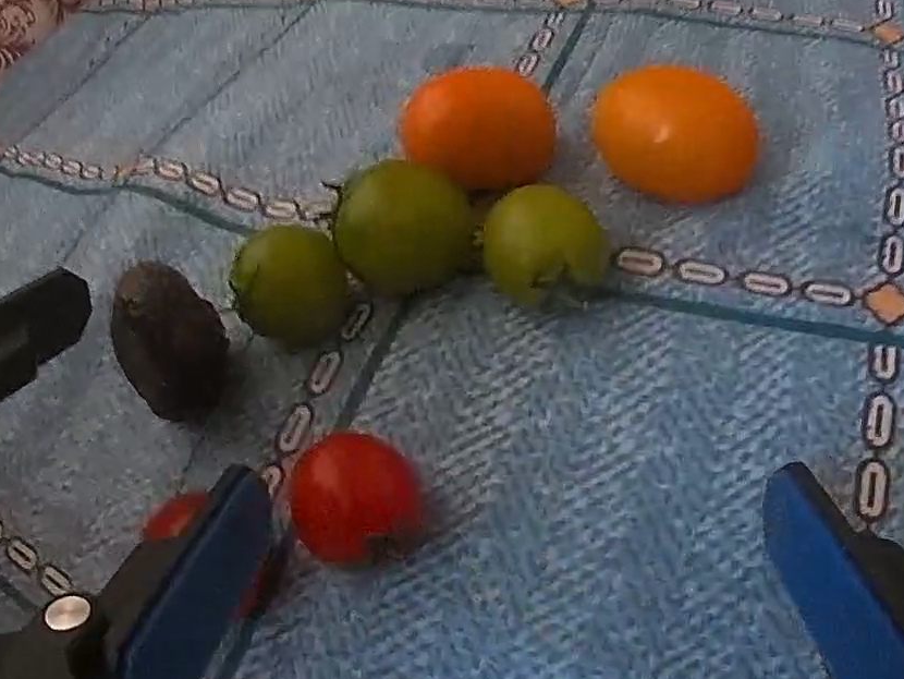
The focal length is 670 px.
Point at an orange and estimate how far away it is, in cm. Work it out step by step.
Pixel: (679, 135)
Endpoints: (593, 105), (756, 160)
Span in pixels = sqrt((756 - 593)**2 + (160 - 105)**2) = 172 px
True span ~ 4.4 cm
Depth = focal length * true span / span in pixels = 670 * 4.4 / 172 = 17.1 cm
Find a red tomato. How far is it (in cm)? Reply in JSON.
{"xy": [352, 489], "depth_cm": 11.7}
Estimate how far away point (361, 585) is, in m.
0.125
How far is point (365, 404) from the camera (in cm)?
15.1
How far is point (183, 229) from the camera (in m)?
0.196
